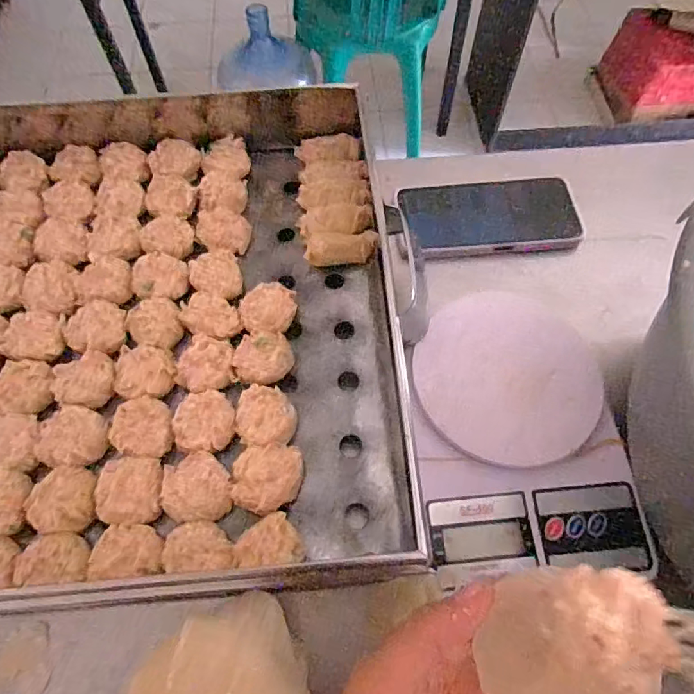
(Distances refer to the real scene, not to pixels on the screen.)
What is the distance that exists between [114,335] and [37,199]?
6.67 inches

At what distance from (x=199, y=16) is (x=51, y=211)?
2075 mm

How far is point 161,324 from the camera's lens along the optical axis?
0.381 meters

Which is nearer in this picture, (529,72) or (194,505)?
(194,505)

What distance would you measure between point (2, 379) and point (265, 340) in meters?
0.191

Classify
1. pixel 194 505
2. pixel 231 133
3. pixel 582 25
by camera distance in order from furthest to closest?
pixel 582 25
pixel 231 133
pixel 194 505

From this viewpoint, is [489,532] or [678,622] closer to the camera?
[678,622]

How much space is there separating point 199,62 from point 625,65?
5.409 ft

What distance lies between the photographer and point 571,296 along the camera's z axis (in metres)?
0.417

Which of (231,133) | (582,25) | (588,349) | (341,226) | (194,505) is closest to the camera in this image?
(194,505)

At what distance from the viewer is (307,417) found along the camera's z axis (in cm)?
36.0

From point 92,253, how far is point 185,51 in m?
2.066

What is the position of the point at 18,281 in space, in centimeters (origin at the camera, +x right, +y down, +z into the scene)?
(-26.8, -5.3, 39.8)

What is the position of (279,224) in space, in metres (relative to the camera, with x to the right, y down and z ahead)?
(-0.063, -0.114, 0.455)

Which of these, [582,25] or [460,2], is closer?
[460,2]

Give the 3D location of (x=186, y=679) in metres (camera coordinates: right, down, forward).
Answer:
(-0.079, 0.164, 0.242)

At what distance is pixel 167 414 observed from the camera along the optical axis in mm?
346

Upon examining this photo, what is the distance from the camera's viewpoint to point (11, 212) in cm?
42.7

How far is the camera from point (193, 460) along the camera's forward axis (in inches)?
12.90

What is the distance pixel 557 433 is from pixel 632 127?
5.487 ft

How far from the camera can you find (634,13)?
1491mm

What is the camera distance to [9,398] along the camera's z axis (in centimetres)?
34.8

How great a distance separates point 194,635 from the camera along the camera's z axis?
25.1cm
